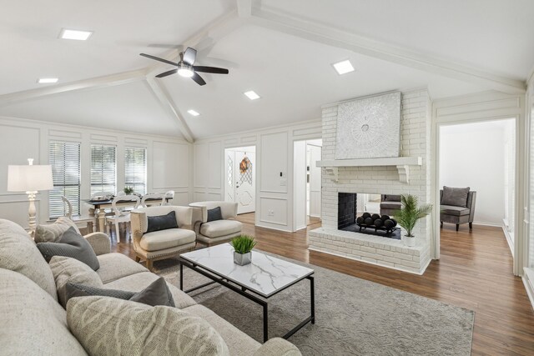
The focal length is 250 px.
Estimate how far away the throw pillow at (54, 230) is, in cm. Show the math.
Edge pixels: (34, 238), (76, 225)
Physical size ≈ 37.2 cm
Size in the image = √((76 − 34)² + (238 − 225)²) = 44 px
Depth = focal length × physical size ÷ size in the image = 250 × 37.2 ÷ 44 = 211.4 cm
